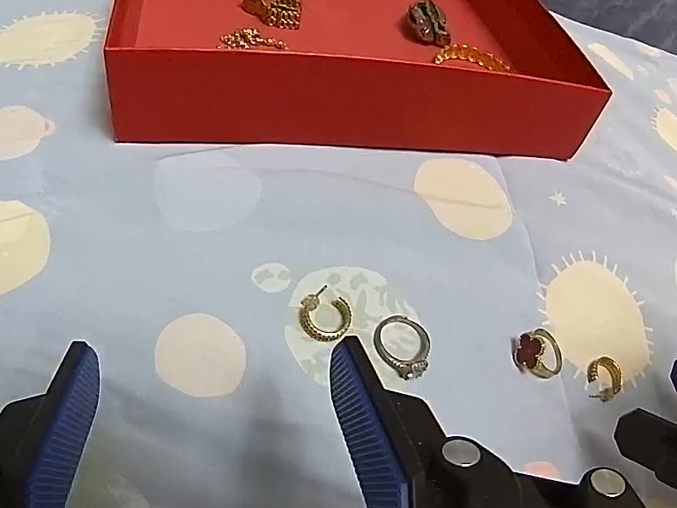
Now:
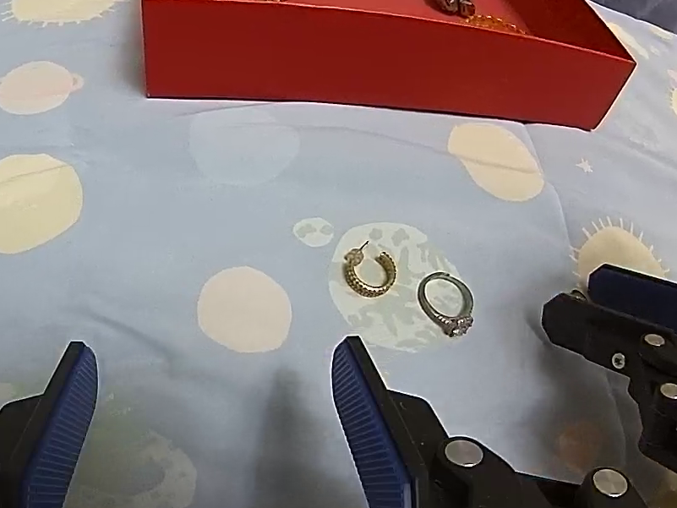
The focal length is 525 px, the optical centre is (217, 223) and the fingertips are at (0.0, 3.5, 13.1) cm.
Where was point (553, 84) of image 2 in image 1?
[526, 116]
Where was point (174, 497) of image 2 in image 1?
out of view
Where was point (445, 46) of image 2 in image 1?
[415, 85]
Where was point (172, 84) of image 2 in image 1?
[140, 129]
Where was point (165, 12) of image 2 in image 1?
[127, 63]
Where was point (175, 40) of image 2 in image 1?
[140, 89]
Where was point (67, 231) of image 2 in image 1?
[35, 277]
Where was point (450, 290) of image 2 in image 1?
[407, 333]
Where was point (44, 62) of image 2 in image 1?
[19, 106]
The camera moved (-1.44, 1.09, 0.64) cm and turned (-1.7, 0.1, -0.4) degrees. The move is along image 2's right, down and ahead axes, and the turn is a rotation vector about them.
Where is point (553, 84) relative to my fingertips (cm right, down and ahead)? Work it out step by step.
In image 1: (526, 116)
Lens distortion: too large to triangulate
Estimated depth: about 20.5 cm
Right of the camera: about 15.9 cm
Down from the camera: about -6.6 cm
Offset = (right, down, depth) - fingertips = (15.9, -6.6, 20.5) - (0.0, 3.5, 13.1) = (15.9, -10.1, 7.4) cm
Between the fingers? no
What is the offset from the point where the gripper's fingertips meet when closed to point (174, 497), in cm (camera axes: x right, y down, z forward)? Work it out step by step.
In image 1: out of view, so can't triangulate
Estimated depth: about 12.8 cm
Right of the camera: about -1.1 cm
Down from the camera: about 7.4 cm
Offset = (right, down, depth) - fingertips = (-1.1, 7.4, 12.8) - (0.0, 3.5, 13.1) = (-1.1, 3.9, -0.3) cm
Between the fingers? no
